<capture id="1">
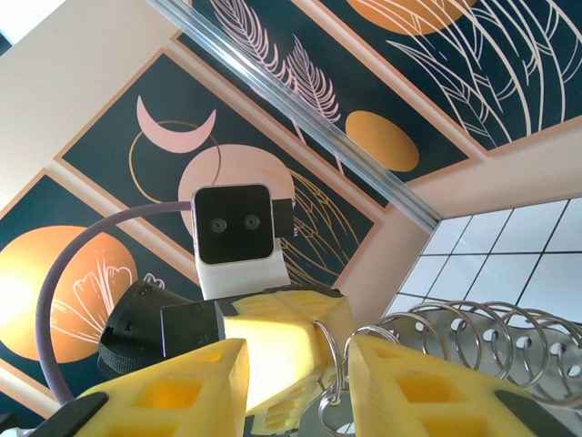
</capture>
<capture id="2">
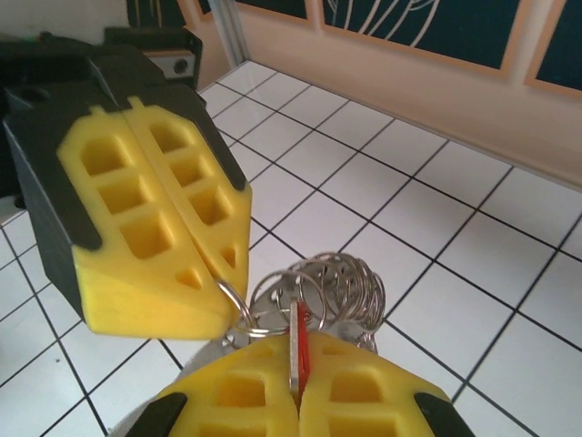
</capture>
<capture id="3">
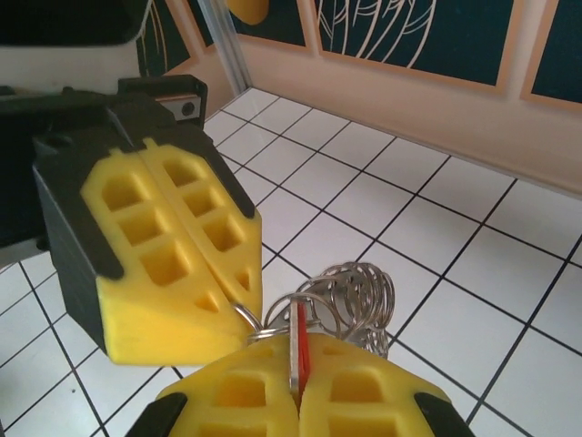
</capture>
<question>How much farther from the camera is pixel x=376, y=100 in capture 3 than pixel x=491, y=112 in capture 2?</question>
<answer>125 mm.</answer>
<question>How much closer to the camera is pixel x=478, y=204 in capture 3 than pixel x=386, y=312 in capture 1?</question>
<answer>269 mm.</answer>
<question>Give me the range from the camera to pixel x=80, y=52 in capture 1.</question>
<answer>About 729 mm.</answer>
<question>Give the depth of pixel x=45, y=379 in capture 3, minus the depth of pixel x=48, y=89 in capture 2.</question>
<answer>388 mm.</answer>
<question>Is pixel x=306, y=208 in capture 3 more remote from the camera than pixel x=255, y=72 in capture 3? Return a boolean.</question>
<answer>False</answer>
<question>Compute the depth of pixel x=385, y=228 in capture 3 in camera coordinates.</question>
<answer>About 509 mm.</answer>
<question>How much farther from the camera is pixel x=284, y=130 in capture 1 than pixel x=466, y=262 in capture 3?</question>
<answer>375 mm.</answer>
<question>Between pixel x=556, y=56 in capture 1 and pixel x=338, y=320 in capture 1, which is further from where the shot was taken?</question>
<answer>Pixel x=556, y=56 in capture 1.</answer>
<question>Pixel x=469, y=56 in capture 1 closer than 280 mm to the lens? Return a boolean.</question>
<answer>False</answer>
